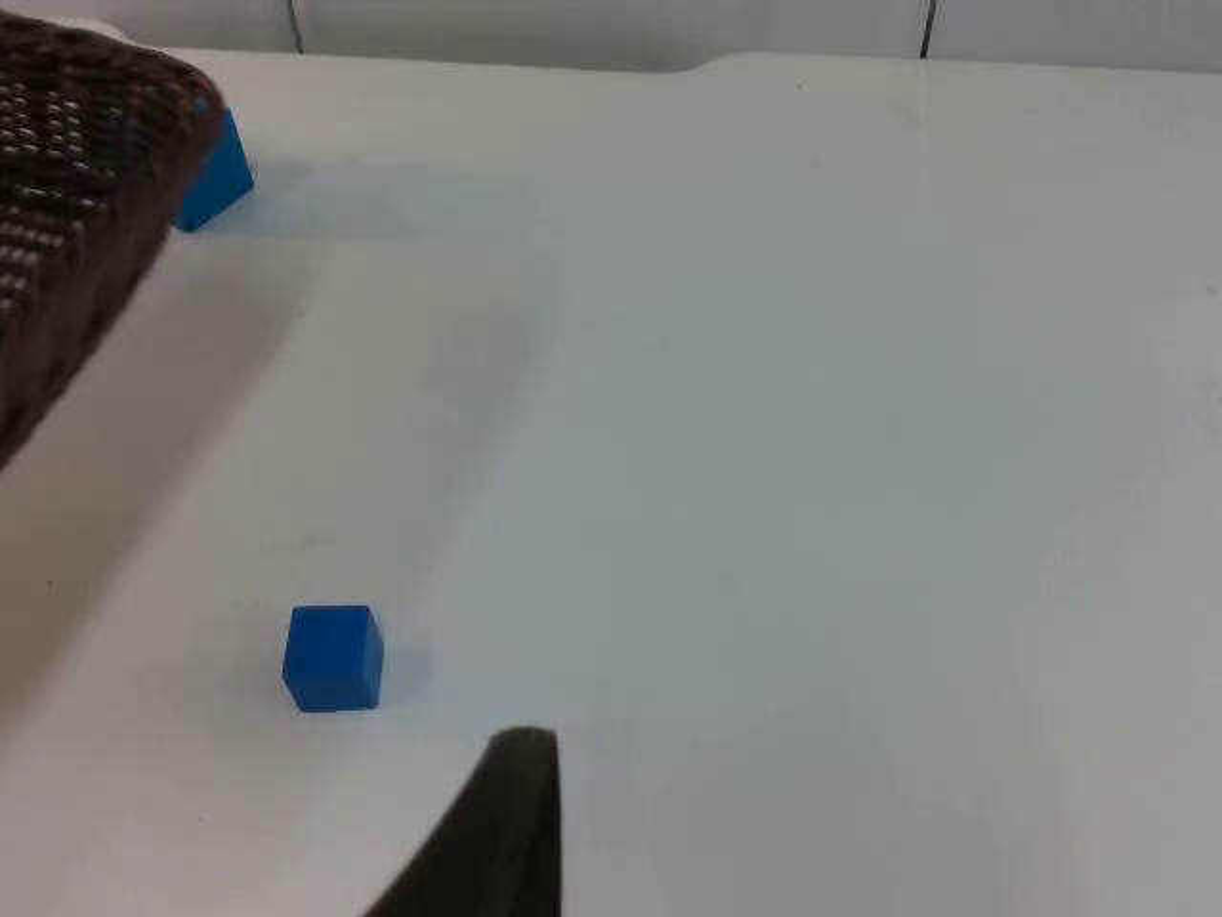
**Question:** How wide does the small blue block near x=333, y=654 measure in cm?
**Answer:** 3.6 centimeters

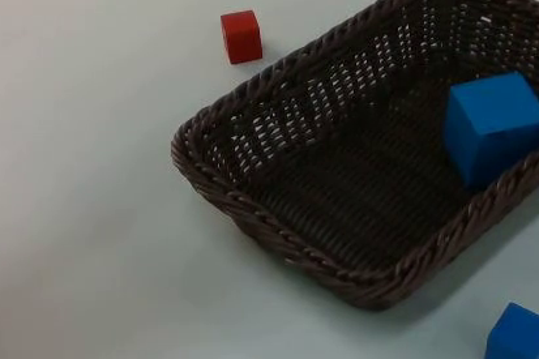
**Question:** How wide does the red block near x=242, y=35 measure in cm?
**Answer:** 2.9 centimeters

